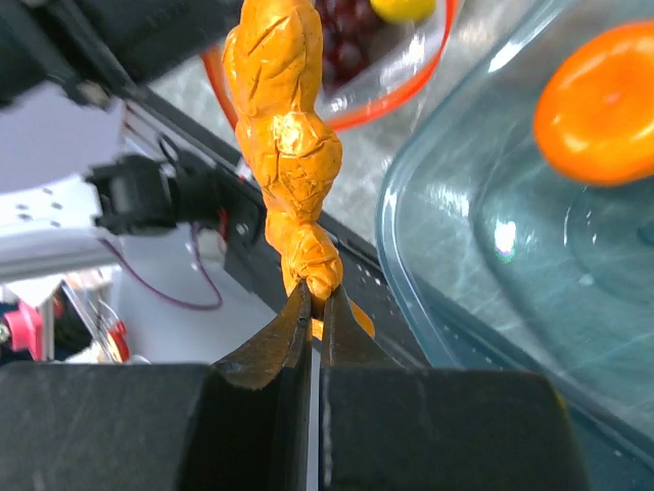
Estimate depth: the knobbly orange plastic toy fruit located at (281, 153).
12.4 cm

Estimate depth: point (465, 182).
31.8 cm

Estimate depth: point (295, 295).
12.8 cm

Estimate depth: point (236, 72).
11.7 cm

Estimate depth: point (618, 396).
26.7 cm

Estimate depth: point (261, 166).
13.0 cm

